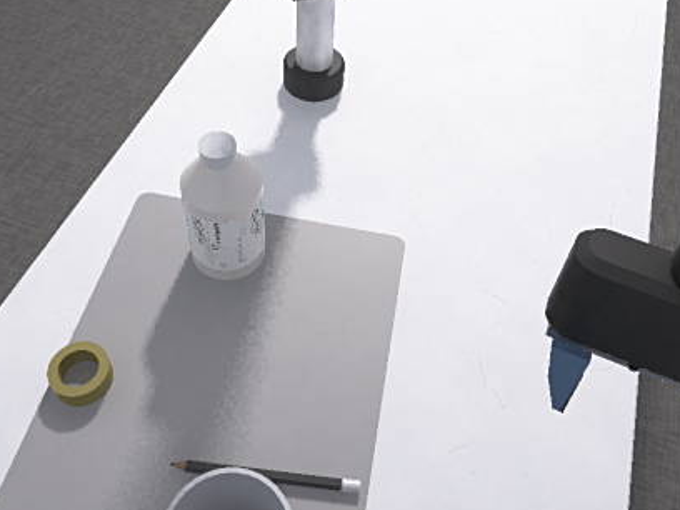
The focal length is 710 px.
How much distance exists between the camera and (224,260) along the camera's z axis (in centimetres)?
62.3

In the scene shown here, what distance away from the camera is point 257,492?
0.455 metres

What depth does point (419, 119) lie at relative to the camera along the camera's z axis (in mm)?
786

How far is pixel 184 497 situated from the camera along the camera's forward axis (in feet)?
1.404

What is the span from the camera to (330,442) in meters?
0.566

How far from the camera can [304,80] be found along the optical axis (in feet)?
2.510

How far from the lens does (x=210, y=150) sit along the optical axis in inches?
21.58

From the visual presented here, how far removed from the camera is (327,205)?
70.6 centimetres

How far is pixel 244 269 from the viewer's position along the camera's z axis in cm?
64.2

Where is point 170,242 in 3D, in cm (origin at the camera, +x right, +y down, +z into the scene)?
(-16.0, -1.2, 66.8)
